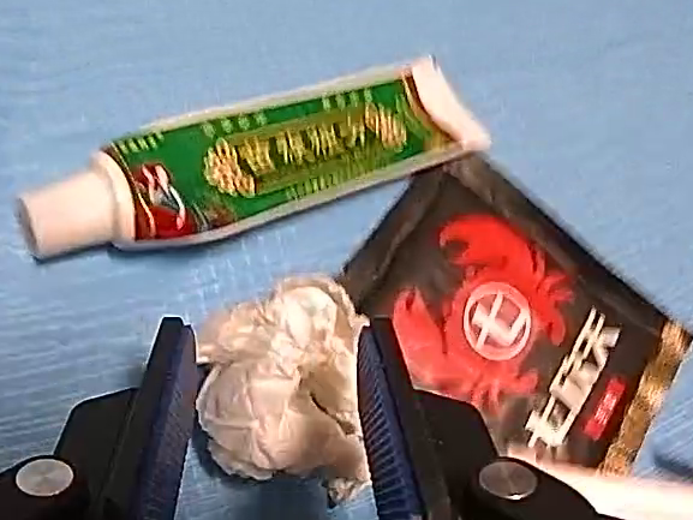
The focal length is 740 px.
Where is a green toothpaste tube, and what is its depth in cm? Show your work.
Position in the image: (242, 166)
Endpoints: (236, 104), (265, 220)
Size in the image = sqrt((265 - 236)**2 + (220 - 104)**2) = 120 px
True size ~ 2.6 cm
Distance from the camera = focal length * true size / size in the image = 740 * 2.6 / 120 = 16.0 cm
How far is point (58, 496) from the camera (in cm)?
7.3
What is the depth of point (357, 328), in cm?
13.8
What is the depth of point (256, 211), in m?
0.150
